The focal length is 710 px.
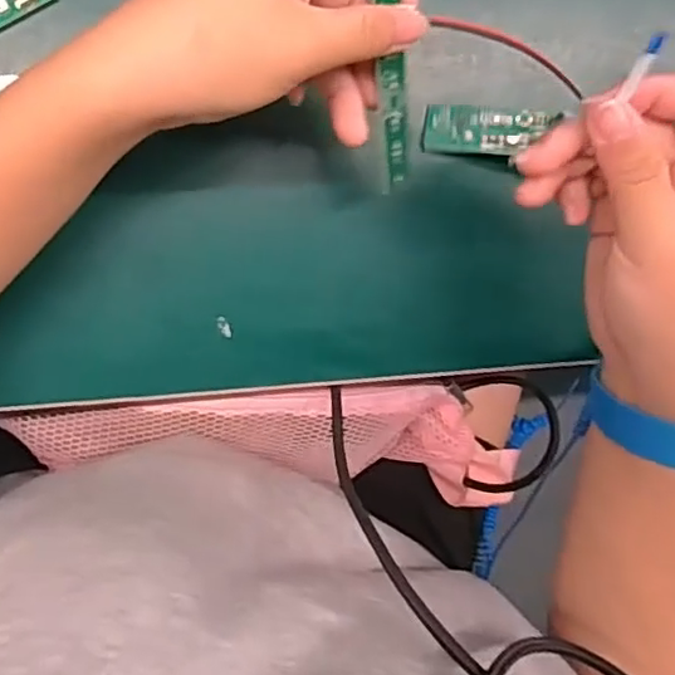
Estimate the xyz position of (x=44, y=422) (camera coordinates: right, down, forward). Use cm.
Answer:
(-16.3, 4.6, 38.4)

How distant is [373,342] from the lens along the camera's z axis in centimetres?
35.5

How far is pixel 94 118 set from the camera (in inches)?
8.19

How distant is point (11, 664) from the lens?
7.74 inches

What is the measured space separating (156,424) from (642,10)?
324 mm

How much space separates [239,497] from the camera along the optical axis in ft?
1.111

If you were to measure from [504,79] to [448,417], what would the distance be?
21.5cm

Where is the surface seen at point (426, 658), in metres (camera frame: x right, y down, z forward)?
(0.030, 0.117, 0.289)

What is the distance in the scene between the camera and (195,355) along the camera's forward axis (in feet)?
1.085

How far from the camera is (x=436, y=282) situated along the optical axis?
36.0cm

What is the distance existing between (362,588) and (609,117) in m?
0.214

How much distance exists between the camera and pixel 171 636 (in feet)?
0.777

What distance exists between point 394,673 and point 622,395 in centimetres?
13.5

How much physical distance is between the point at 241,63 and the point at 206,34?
0.047 ft

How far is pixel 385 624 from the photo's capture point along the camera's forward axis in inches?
11.97

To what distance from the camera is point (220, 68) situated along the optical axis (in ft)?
0.698

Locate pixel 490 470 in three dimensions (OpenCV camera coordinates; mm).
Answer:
(92, 80, 476)
